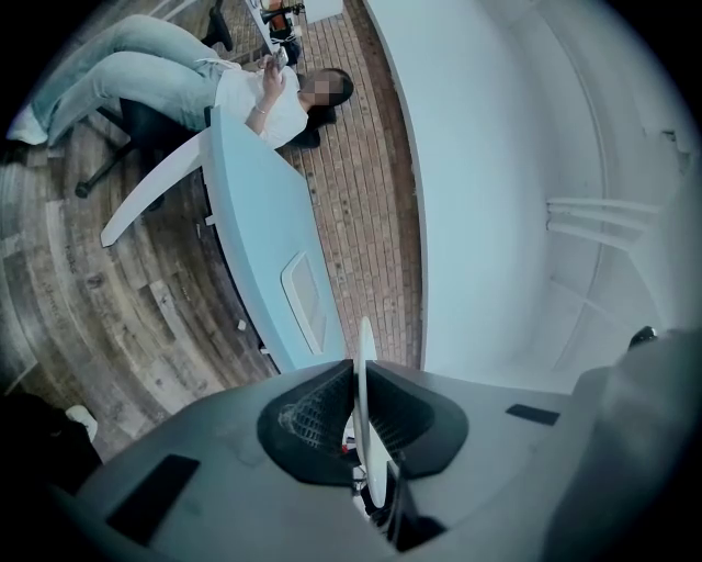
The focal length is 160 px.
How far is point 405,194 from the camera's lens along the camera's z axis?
99.7 cm

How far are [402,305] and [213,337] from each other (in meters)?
1.384

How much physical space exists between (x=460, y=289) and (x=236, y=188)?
1.351 metres

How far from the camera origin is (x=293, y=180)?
640mm

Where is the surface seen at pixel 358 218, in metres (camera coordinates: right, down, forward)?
(0.028, -0.397, 1.038)

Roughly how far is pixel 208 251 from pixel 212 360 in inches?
29.07

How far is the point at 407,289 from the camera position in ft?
4.082

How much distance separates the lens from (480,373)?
1.557 metres

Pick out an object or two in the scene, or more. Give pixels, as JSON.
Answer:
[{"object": "plate", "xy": [365, 429]}]

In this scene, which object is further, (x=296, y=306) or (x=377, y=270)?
(x=377, y=270)

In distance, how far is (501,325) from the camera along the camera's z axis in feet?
4.222

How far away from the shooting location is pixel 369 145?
87.2cm

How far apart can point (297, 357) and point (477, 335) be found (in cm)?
161.6

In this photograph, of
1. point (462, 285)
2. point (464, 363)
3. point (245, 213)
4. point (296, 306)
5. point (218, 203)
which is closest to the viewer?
point (218, 203)

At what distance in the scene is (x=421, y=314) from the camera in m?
1.340

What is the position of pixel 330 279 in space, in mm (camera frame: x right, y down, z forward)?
(-164, -4, 1169)

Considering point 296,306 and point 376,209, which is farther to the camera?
point 376,209

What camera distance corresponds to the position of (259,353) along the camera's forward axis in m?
1.274
